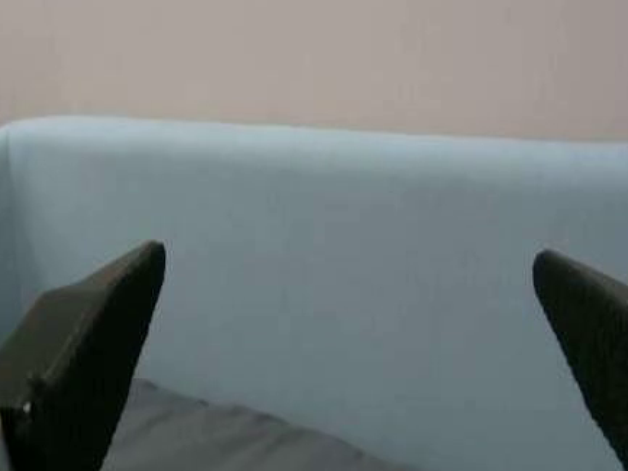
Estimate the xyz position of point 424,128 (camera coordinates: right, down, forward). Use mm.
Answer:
(182, -132, 779)

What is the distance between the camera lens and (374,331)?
72.0 centimetres

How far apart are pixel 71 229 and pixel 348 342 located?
600mm

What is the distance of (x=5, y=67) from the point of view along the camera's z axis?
42.84 inches

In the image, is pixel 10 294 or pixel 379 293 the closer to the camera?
pixel 379 293

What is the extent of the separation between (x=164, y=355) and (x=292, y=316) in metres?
0.281

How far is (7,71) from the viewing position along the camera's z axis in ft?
3.567

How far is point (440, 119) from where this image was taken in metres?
0.769

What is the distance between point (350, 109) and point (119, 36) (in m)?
0.498

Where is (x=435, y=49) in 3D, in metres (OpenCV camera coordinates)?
(0.193, -0.219, 0.752)

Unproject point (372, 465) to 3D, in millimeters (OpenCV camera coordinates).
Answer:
(80, 238, 633)

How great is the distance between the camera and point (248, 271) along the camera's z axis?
2.606ft

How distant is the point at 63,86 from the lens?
1.037m

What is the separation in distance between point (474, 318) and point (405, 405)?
0.487 feet

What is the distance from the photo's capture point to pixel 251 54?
0.862 m

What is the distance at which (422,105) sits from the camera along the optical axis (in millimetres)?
776

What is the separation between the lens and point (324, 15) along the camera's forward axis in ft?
2.627

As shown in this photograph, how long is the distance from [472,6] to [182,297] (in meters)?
0.607

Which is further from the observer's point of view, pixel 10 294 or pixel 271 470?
pixel 10 294

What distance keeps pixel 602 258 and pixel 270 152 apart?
487mm
